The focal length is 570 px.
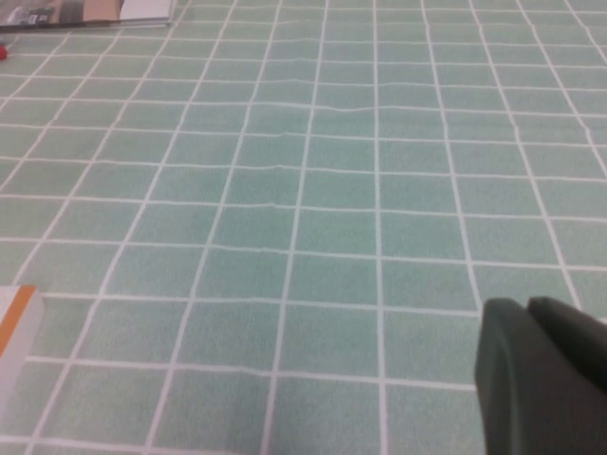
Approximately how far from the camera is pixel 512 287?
11.62 inches

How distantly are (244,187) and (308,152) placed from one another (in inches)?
2.23

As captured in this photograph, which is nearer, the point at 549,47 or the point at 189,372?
the point at 189,372

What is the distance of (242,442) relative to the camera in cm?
23.6

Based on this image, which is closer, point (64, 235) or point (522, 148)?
point (64, 235)

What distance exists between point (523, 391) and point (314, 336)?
0.20 m

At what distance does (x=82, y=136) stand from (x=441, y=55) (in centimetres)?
30.2

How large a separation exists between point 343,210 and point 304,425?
0.14 m

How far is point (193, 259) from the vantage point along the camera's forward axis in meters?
0.32

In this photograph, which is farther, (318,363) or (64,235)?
(64,235)

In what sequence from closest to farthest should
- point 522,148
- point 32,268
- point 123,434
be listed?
point 123,434
point 32,268
point 522,148

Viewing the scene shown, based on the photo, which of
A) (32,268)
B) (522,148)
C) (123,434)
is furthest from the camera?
(522,148)

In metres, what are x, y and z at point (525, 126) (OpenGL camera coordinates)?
(0.163, 0.076, -0.409)

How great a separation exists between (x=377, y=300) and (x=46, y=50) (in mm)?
406

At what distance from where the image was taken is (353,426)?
0.786 ft

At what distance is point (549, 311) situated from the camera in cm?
10.5

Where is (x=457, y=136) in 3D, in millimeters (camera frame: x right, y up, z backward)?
(113, 68, -401)

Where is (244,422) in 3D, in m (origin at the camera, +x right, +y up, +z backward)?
(-0.022, -0.079, -0.242)

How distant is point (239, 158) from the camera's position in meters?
0.39

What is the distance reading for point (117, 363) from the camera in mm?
266

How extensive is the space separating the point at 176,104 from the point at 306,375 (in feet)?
0.87

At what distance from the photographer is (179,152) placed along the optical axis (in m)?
0.40

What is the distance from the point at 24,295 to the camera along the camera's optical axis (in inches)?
10.94
